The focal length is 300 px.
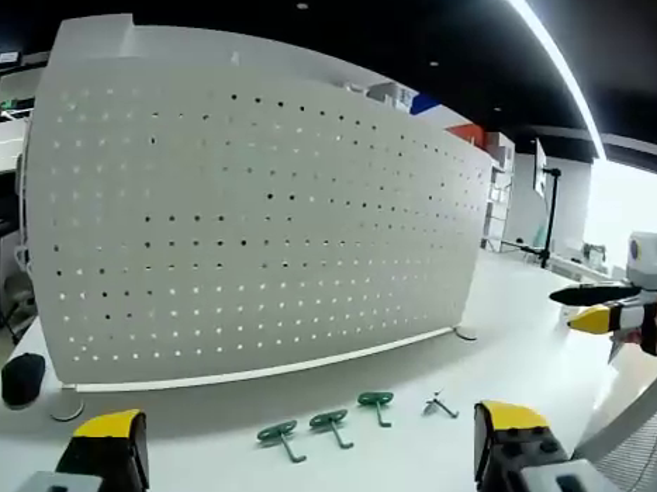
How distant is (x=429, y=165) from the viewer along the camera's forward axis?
1.416ft

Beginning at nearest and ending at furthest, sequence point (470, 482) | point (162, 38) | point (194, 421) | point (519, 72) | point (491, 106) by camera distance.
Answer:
point (470, 482)
point (194, 421)
point (162, 38)
point (519, 72)
point (491, 106)

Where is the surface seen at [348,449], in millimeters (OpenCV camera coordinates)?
(24, 207, 254)

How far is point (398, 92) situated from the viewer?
2831 millimetres

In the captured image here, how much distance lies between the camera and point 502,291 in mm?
931

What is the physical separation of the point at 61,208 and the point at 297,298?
295 millimetres

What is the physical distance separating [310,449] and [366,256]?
0.255 m

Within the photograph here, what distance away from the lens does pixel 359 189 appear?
37.4 cm

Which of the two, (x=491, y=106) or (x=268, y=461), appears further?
(x=491, y=106)

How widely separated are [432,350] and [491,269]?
102.1cm

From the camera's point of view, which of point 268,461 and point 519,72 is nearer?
point 268,461

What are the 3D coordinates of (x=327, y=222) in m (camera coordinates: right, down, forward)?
(-0.002, -0.028, 0.361)

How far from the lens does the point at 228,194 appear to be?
29.2 centimetres

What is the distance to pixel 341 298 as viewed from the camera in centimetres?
40.0

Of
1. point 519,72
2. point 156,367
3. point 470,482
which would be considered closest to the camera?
point 470,482

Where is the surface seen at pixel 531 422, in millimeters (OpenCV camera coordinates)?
(74, 59, 73)

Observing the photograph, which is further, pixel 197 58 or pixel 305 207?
pixel 197 58

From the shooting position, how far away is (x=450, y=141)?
44.8 cm

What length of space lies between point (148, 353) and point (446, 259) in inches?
19.17

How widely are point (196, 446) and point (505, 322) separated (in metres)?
0.728

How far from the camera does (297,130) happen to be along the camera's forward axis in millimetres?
314

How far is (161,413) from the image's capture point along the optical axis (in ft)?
0.825

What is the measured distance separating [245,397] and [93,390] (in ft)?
0.654
